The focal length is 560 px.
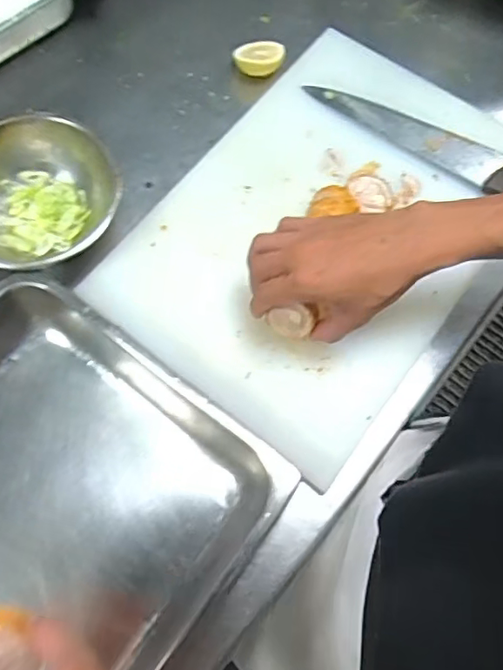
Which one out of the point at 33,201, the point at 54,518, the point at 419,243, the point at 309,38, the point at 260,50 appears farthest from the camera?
the point at 309,38

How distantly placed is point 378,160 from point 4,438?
0.482 metres

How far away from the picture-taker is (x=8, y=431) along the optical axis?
0.531 m

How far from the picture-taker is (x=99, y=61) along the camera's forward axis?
685mm

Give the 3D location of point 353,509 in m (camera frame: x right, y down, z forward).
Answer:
(0.089, 0.153, 0.512)

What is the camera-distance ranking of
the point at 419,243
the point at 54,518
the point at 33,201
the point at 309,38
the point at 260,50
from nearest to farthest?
the point at 419,243, the point at 54,518, the point at 33,201, the point at 260,50, the point at 309,38

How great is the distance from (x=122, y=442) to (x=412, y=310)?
1.013 feet

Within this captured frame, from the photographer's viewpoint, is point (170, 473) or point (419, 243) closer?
point (419, 243)

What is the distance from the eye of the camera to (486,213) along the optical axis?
41.2cm

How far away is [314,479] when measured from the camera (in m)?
0.512

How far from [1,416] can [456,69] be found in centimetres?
66.9

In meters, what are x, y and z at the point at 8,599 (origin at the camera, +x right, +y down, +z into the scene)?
(-0.211, 0.228, 0.495)

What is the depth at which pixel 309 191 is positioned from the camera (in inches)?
23.76

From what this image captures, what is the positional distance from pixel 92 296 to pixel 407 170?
36.5cm

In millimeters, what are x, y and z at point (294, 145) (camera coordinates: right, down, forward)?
(49, -215, 626)

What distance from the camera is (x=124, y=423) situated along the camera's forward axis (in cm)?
53.2

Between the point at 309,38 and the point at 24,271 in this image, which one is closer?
the point at 24,271

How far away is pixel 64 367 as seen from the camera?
545mm

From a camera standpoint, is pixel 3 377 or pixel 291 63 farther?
pixel 291 63

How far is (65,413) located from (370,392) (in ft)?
0.951

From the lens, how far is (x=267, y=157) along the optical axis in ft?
2.004

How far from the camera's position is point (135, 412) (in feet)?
1.745

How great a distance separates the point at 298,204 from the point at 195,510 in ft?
1.081
